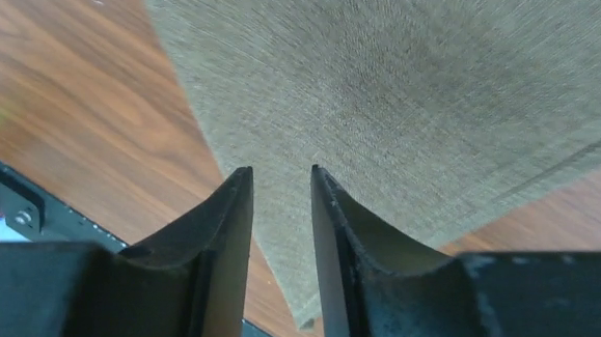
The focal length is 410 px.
| the cloth at (394, 29) left or right of hand | right |
| the cloth at (394, 29) forward distance from tips along the gripper's axis | 1.4 inches |
